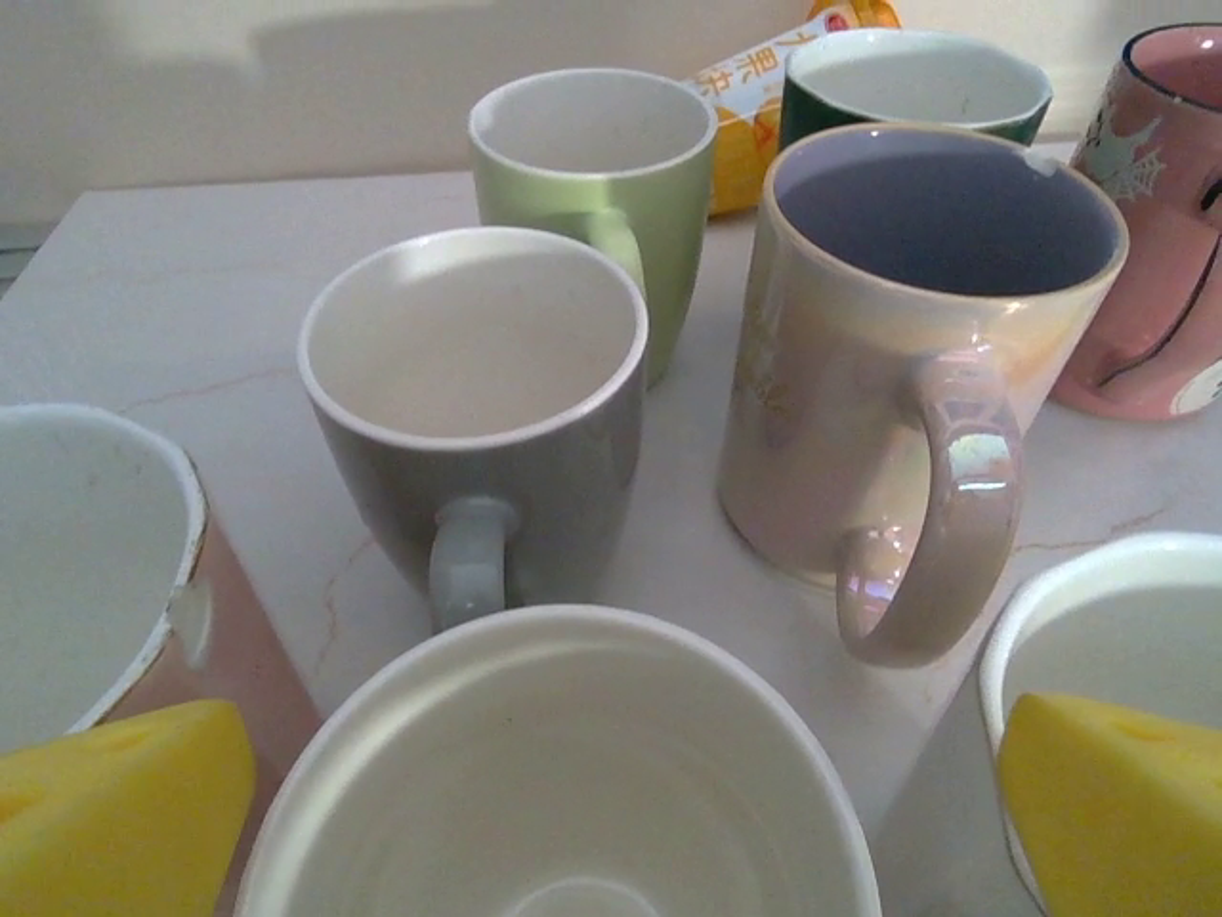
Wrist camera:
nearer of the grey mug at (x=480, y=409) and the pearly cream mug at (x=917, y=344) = pearly cream mug
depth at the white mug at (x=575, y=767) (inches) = 5.6
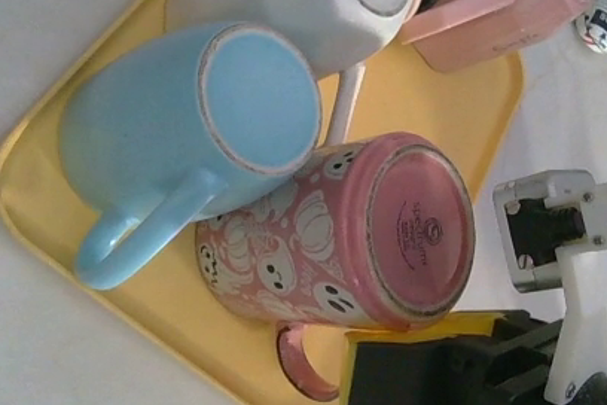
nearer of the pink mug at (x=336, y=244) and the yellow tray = pink mug
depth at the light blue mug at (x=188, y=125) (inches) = 8.0
